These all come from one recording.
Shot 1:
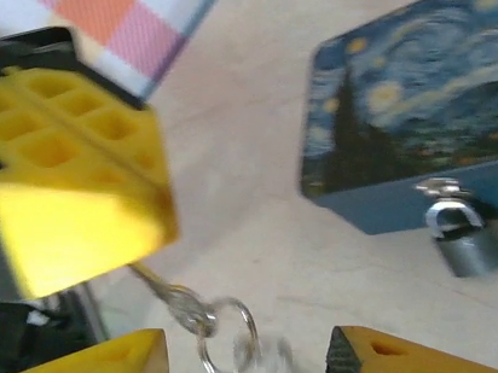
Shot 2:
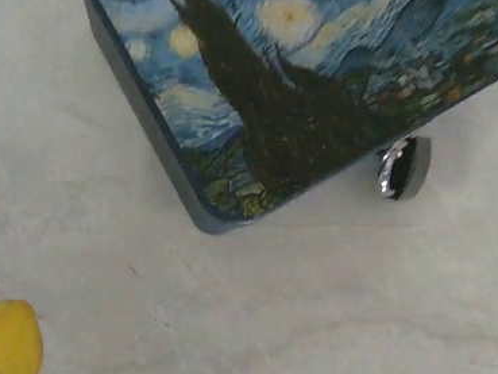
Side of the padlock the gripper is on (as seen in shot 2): left
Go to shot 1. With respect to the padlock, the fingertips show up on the left side of the frame.
